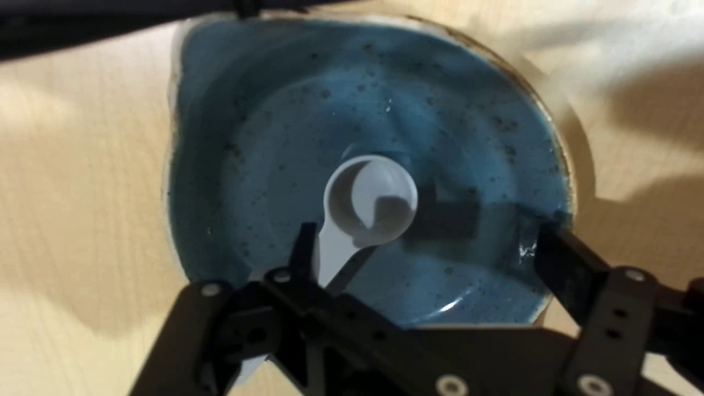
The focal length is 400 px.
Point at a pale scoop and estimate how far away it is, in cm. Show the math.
Position in the image: (372, 201)
Opposite edges: (328, 180), (375, 246)
Size in the image = √((375 − 328)² + (246 − 180)²) = 81 px
Actual size ≈ 3.9 cm
Depth = focal length × actual size / size in the image = 400 × 3.9 / 81 = 19.3 cm
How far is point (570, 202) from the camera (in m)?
0.17
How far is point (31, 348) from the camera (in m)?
0.28
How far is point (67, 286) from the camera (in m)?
0.26
